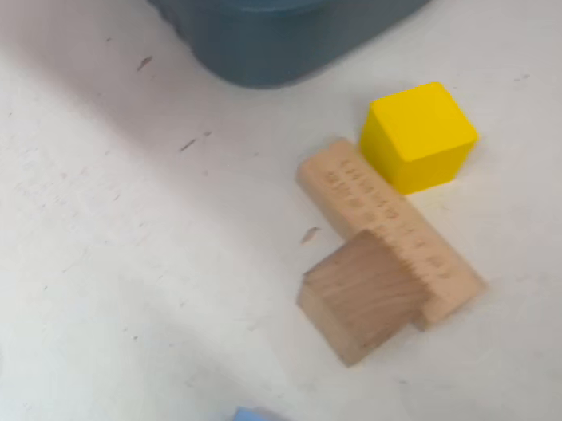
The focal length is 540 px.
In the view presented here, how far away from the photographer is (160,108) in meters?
0.274

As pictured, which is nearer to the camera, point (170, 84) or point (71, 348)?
point (71, 348)

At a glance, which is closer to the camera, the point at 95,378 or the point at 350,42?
the point at 95,378

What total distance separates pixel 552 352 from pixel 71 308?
0.608ft

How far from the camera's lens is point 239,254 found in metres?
0.244

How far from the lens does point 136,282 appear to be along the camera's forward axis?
234 millimetres

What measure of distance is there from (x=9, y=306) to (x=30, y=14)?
175mm

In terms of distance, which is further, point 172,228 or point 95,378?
point 172,228

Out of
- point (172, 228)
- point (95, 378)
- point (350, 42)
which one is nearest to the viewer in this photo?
point (95, 378)

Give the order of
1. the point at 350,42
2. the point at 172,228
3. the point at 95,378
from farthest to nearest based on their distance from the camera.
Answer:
the point at 350,42, the point at 172,228, the point at 95,378

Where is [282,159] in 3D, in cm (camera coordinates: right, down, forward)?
(-0.2, -2.3, 26.5)

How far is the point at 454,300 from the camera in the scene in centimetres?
22.8

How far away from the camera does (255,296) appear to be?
236mm

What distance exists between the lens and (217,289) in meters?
0.236

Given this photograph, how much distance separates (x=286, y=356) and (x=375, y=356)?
0.033 metres

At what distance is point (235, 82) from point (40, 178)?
0.110 meters

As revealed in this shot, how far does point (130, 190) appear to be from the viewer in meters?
0.253

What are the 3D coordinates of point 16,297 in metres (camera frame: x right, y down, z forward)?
(-0.120, 0.038, 0.227)

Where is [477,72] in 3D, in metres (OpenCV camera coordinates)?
(0.089, -0.063, 0.294)

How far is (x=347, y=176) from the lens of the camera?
0.246 m

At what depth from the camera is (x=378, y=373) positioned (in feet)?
0.751

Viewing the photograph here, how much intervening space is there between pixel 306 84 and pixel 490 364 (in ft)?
0.449

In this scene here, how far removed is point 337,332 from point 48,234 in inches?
5.25
